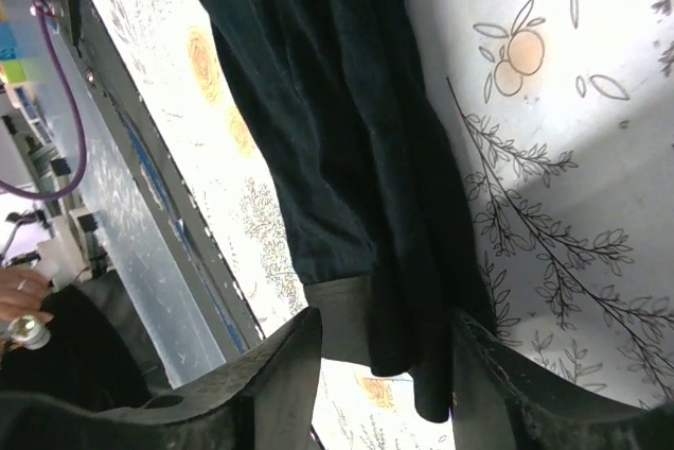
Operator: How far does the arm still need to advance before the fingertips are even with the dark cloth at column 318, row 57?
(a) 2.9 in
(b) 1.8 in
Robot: (b)
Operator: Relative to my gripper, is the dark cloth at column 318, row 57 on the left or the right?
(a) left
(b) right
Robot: (a)
